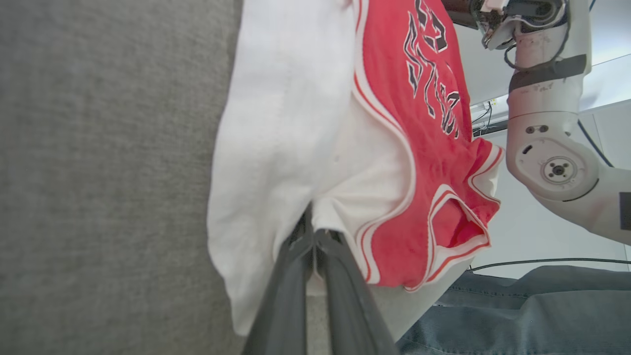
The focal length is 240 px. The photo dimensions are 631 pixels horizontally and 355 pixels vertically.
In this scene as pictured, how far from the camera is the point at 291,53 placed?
95mm

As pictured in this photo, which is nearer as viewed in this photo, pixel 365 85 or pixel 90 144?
pixel 90 144

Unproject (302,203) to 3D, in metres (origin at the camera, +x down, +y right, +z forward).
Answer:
(0.013, -0.004, 0.096)

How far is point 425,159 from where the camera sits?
0.19 m

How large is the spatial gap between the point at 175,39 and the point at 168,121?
1.00 inches

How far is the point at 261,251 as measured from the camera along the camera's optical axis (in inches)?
3.41

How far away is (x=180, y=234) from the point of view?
2.87 inches

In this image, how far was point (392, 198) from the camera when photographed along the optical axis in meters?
0.13

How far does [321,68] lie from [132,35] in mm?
64

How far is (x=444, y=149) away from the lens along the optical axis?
23.3 centimetres

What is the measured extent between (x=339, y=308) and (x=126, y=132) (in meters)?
0.07

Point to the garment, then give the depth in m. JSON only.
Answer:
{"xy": [404, 147], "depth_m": 0.129}

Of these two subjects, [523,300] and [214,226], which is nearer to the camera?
[214,226]

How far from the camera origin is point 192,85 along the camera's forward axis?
7.6 cm

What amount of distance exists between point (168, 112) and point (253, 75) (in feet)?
0.10

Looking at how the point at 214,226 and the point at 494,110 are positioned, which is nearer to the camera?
the point at 214,226

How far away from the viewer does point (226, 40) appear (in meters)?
0.09

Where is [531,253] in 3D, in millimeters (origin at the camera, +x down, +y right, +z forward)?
(343, 908, 975)
